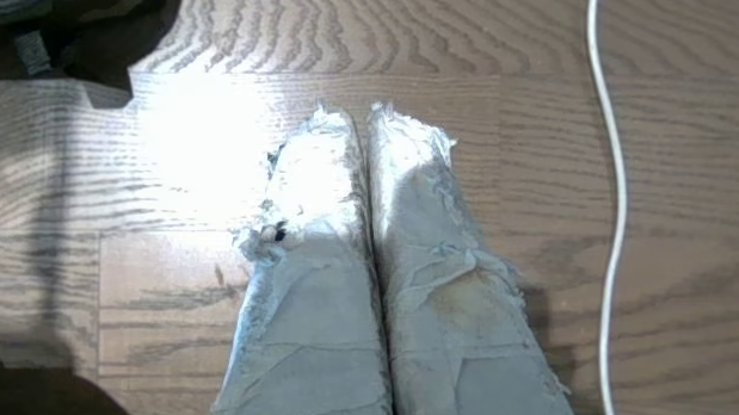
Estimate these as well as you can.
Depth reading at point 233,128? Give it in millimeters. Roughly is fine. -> 642 mm
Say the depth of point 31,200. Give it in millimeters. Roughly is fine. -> 628 mm
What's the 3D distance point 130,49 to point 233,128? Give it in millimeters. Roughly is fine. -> 112 mm
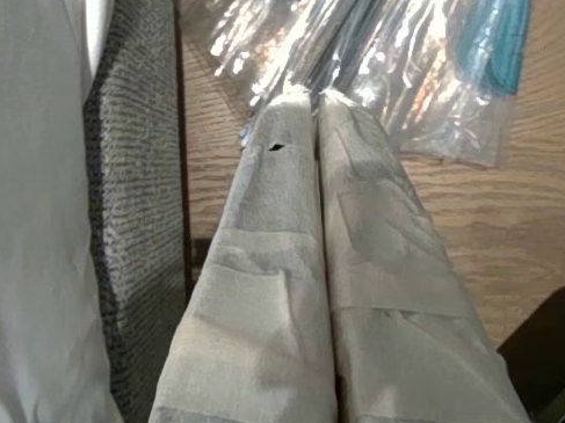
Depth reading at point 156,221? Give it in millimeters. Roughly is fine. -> 418 mm
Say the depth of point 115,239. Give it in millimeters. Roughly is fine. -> 334 mm
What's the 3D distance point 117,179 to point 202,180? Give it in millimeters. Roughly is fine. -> 311 mm
